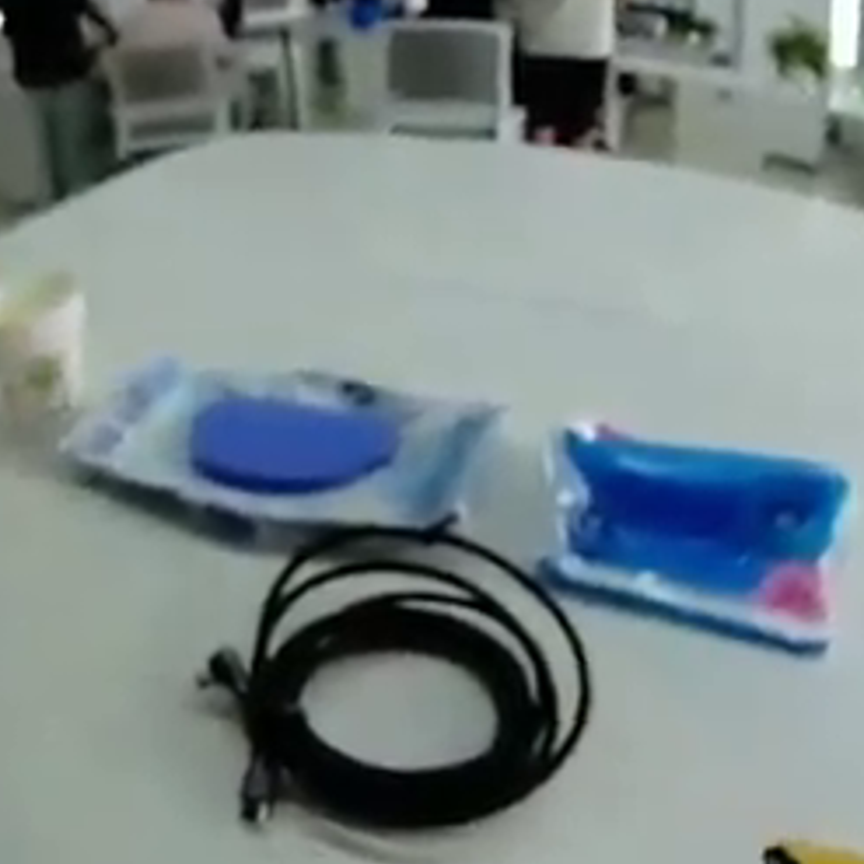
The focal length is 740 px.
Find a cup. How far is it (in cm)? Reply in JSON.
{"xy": [26, 327], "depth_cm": 37.4}
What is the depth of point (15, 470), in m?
0.388
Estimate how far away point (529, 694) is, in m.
0.246
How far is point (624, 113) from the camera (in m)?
2.539
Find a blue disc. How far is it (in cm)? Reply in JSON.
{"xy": [260, 445], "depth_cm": 36.1}
